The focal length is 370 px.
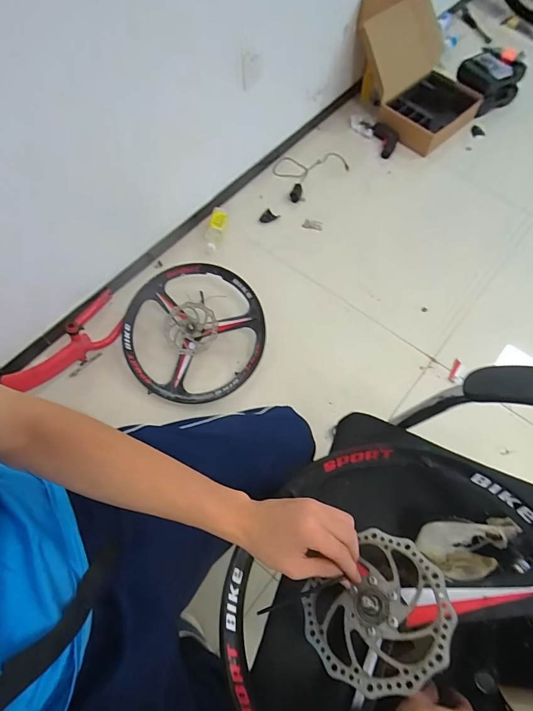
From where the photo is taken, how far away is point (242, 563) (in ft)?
1.57

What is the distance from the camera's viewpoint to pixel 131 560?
0.43 metres

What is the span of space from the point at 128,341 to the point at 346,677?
98.4cm

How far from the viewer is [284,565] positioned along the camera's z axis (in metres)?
0.34

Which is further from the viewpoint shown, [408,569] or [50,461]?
[408,569]

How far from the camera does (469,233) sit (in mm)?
1441

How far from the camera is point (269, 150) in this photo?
5.809 feet

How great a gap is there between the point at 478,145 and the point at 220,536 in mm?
1930

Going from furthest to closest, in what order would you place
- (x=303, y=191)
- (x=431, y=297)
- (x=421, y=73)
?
1. (x=421, y=73)
2. (x=303, y=191)
3. (x=431, y=297)

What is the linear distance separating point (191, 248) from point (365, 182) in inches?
30.93

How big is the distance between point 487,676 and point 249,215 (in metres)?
1.39

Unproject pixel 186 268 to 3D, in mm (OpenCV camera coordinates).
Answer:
(-240, -238, 1165)

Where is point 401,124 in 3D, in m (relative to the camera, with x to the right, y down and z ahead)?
(0.530, -0.874, 1.642)

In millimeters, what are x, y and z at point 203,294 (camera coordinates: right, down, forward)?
(-201, -177, 1237)

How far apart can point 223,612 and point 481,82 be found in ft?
7.05

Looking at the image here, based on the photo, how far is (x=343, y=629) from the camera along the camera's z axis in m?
0.34

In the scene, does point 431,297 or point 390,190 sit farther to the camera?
point 390,190

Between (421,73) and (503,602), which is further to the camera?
(421,73)

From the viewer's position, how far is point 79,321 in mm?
1119

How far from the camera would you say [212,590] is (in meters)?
0.76

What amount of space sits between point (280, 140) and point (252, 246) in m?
0.66

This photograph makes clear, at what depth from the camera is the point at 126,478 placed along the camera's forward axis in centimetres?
34.4

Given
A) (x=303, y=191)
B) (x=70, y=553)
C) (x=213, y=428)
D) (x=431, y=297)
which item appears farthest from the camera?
(x=303, y=191)
